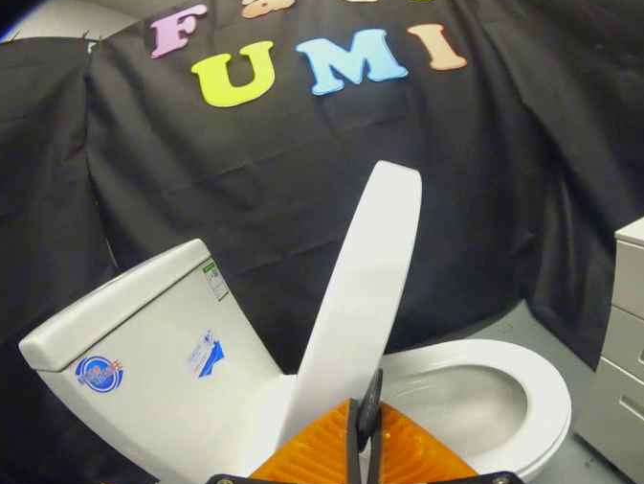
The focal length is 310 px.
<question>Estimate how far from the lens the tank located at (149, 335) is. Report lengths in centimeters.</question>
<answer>About 32.6 cm from the camera.</answer>
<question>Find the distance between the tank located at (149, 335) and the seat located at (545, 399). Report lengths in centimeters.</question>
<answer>roughly 50.5 cm</answer>
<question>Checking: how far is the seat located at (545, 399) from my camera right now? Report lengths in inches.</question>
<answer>It's roughly 10.7 in from the lens.</answer>
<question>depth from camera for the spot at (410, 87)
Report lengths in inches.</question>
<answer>It's 42.6 in away.</answer>
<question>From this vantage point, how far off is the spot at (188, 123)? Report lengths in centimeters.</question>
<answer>That's 105.7 cm.</answer>
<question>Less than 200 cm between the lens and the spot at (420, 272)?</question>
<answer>yes</answer>
